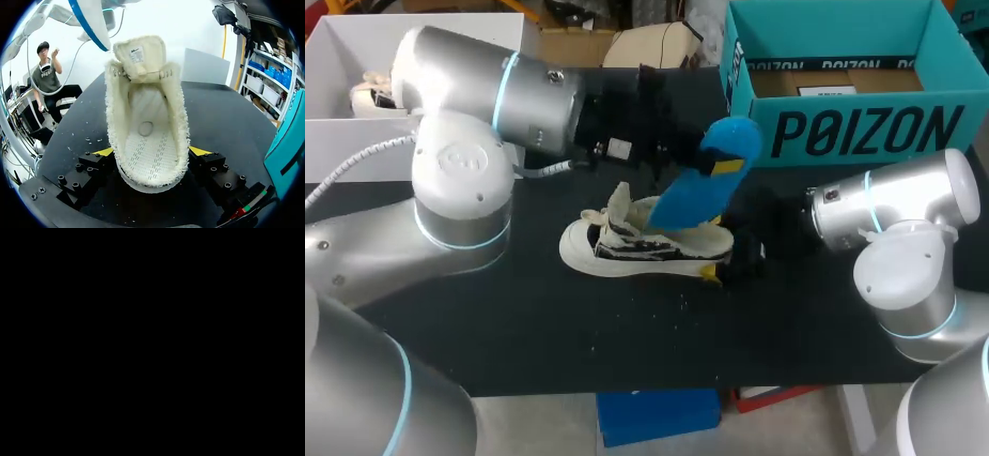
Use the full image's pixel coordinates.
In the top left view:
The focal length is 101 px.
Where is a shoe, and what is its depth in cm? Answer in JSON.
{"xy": [148, 129], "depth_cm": 13.8}
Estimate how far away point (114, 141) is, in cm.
8.0
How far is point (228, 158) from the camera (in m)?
0.11
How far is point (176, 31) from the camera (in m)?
1.16
